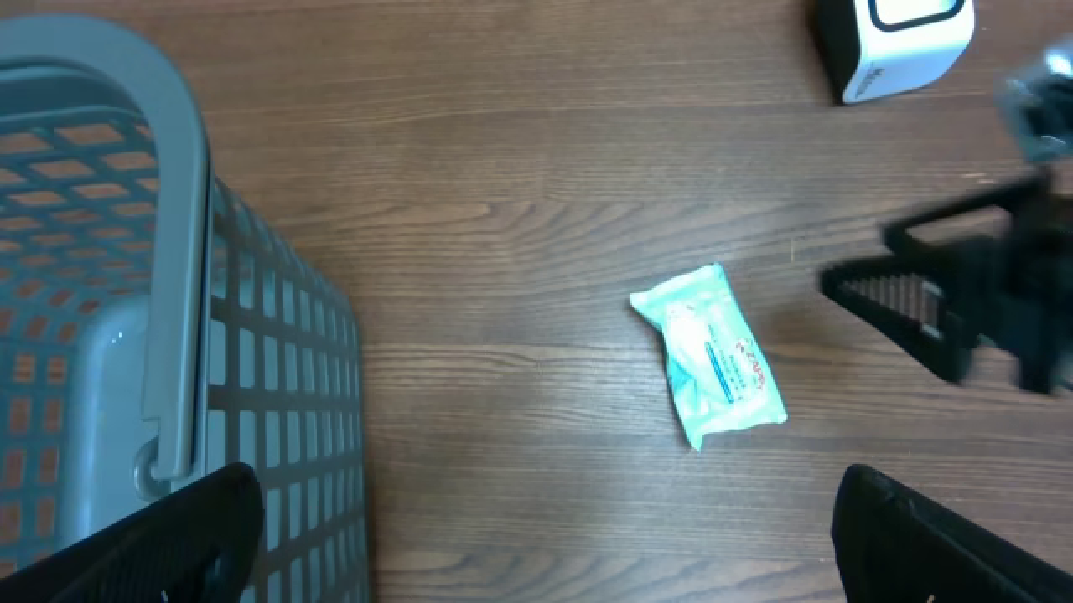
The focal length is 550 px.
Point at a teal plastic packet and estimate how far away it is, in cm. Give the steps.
Position in the image: (728, 401)
Edge pixels: (675, 278), (739, 429)
Span in pixels = √((739 - 675)² + (429 - 278)²) = 164 px
Actual span ≈ 12.5 cm
Depth = focal length · actual span / span in pixels = 550 · 12.5 / 164 = 41.9 cm
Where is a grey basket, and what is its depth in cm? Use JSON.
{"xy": [180, 332], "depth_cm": 17.0}
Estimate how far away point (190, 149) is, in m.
0.19
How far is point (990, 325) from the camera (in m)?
0.23
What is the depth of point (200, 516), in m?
0.08
